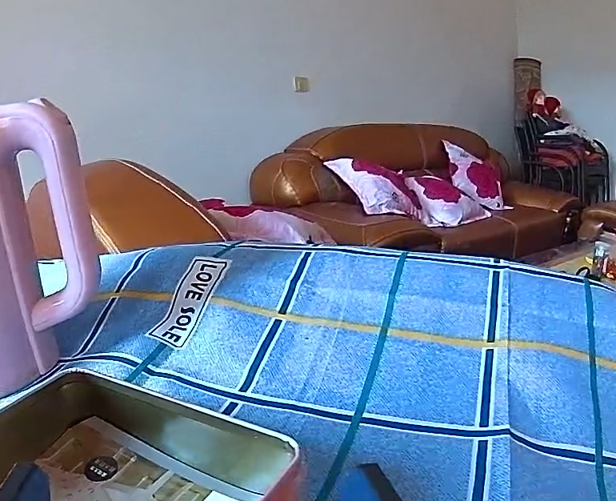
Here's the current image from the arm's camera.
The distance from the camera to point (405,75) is 3.21 metres.
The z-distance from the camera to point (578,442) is 0.24 metres.
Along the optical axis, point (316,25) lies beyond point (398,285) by 2.37 metres.
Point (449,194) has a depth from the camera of 2.54 metres.
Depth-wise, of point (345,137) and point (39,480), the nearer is point (39,480).
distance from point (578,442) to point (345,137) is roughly 2.58 metres
